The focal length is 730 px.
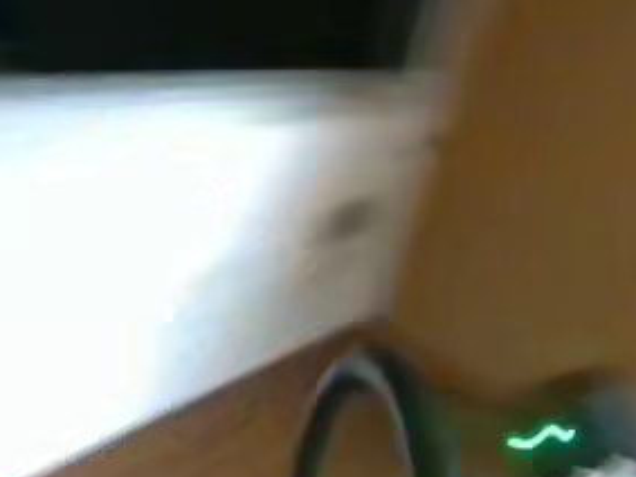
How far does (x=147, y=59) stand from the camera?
0.727 m

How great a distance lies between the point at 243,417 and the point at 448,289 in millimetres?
357

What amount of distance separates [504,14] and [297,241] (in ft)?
1.290

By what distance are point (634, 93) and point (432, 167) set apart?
0.316 metres

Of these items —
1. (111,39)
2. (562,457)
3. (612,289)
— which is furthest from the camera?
(612,289)

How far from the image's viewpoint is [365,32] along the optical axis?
943 mm

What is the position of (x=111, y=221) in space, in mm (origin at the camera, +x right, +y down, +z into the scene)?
(-181, -13, 705)

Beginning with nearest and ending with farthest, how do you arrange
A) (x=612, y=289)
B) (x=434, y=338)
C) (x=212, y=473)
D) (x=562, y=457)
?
(x=562, y=457)
(x=212, y=473)
(x=612, y=289)
(x=434, y=338)

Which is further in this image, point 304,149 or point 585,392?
point 304,149

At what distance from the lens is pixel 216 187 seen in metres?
0.789

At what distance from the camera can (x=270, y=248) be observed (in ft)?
2.983

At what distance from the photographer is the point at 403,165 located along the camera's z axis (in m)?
1.059

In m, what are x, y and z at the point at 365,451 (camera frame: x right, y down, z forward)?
(0.061, 0.275, 0.935)

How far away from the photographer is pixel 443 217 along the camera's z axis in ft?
3.511

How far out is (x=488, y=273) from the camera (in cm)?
103.9

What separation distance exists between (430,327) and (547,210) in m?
0.284

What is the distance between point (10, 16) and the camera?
619 mm

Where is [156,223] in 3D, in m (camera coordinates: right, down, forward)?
(-0.151, -0.012, 0.750)

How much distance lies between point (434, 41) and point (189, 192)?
0.441 metres

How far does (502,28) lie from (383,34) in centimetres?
15.5

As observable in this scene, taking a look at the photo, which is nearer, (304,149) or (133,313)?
(133,313)

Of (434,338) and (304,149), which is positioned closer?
(304,149)

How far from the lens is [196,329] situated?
0.872 meters
